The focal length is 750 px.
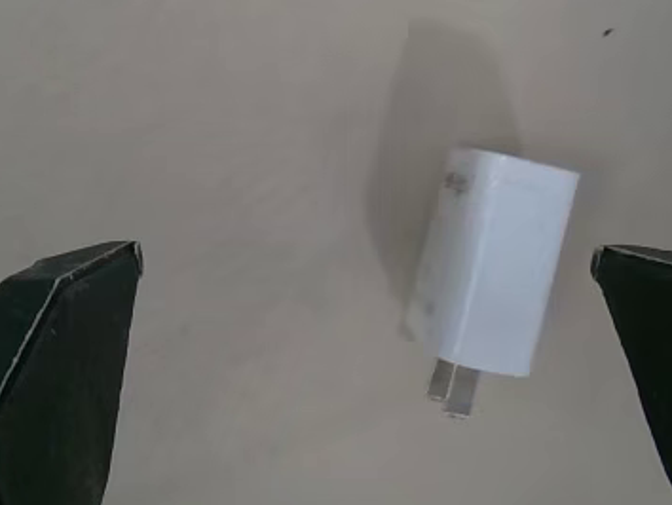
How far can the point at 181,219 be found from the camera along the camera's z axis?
0.190 metres

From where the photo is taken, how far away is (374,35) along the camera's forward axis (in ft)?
0.618

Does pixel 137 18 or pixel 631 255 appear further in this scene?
pixel 137 18

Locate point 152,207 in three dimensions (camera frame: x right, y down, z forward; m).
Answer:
(-0.047, -0.011, 0.188)

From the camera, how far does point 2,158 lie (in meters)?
0.180

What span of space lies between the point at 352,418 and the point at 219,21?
4.32 inches

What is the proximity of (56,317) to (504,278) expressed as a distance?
0.119 metres

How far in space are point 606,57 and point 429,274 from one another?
75mm

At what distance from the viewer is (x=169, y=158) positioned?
18.7cm

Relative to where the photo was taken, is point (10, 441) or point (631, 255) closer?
point (10, 441)

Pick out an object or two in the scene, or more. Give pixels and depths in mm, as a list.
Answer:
- white charger (494, 261): 171 mm

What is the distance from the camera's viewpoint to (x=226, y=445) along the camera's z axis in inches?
8.00

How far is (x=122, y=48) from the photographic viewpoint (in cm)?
17.9

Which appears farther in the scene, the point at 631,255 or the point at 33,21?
the point at 33,21

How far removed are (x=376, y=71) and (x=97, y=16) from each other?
7.1 centimetres

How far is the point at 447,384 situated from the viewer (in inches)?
7.56

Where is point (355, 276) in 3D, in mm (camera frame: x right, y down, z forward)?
(5, 6, 200)

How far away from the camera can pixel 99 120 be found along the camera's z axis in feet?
0.597
